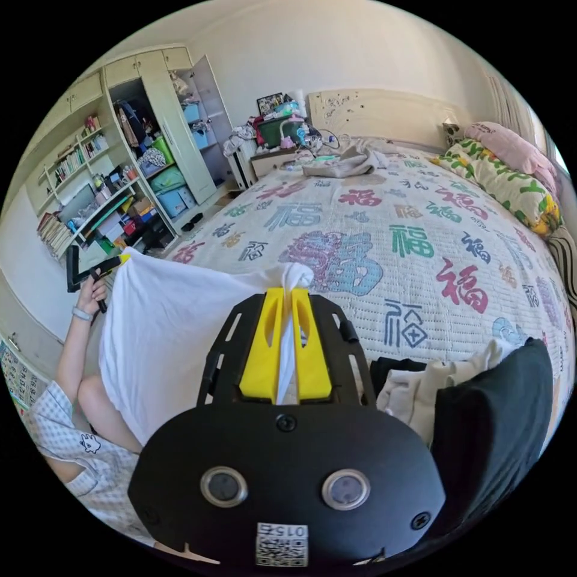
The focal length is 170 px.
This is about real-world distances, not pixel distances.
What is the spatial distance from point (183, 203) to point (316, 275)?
255.0 centimetres

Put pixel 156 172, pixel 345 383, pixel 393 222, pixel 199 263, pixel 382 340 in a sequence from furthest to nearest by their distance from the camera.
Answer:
pixel 156 172
pixel 199 263
pixel 393 222
pixel 382 340
pixel 345 383

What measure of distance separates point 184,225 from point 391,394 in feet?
8.462

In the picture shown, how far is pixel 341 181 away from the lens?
0.583m

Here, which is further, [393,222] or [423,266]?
[393,222]

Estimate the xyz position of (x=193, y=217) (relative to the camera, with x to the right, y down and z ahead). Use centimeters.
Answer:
(-133.1, -103.3, 202.2)

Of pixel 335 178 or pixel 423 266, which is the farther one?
pixel 335 178

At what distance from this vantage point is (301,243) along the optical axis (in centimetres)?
37.8

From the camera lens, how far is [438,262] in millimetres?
257

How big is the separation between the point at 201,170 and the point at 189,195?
1.284 ft

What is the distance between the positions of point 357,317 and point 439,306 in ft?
0.482

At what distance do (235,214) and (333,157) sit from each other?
893mm

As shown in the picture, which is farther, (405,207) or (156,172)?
(156,172)

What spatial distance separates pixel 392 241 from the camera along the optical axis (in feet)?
1.026

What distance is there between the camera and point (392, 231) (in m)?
0.331

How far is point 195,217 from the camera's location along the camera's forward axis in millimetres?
2002

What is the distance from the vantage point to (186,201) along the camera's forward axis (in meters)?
1.936

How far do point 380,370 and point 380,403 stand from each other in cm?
4.5

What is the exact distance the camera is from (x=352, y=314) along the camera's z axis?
0.803ft

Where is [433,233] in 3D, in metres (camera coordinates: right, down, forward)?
(0.344, -0.138, 0.298)

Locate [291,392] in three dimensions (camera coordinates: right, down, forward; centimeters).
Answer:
(0.4, 13.6, 20.4)

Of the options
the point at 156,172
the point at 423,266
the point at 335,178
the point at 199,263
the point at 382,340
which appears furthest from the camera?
the point at 156,172

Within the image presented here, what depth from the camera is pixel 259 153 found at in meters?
1.521
